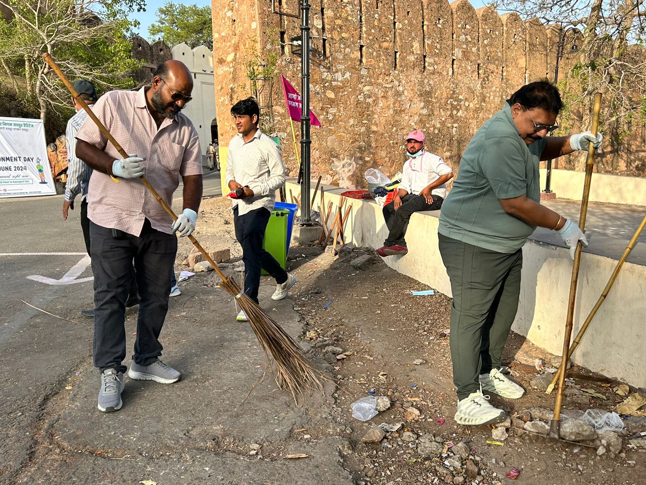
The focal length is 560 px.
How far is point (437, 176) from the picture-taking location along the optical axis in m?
6.36

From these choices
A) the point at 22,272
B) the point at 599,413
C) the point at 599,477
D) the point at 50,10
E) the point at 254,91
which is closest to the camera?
the point at 599,477

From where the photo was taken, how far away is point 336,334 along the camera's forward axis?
4.31 metres

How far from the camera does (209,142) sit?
33.0 m

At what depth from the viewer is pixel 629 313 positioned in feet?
10.4

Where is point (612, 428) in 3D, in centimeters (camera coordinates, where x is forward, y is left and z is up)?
(284, -146, -94)

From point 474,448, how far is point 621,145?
1799cm

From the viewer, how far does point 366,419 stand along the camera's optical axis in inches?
117

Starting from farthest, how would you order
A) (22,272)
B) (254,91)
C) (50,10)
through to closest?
(50,10) → (254,91) → (22,272)

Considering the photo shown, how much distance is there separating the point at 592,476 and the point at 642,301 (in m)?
1.07

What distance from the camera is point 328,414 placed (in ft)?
9.85

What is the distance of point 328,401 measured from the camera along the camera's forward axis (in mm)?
3157

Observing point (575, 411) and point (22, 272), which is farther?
point (22, 272)

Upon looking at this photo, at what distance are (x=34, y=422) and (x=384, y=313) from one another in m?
2.82

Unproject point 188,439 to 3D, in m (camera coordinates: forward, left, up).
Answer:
(2.71, 0.66, -0.97)

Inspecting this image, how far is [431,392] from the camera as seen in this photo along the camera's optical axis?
3.31 metres

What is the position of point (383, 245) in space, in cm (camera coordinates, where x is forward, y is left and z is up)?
(612, -67, -3)

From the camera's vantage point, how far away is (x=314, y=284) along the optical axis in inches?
228

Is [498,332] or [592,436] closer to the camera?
[592,436]

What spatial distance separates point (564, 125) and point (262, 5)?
841 centimetres

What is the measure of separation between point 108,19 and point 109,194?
17.5 meters

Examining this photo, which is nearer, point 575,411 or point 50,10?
point 575,411

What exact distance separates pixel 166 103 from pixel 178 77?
0.15 metres
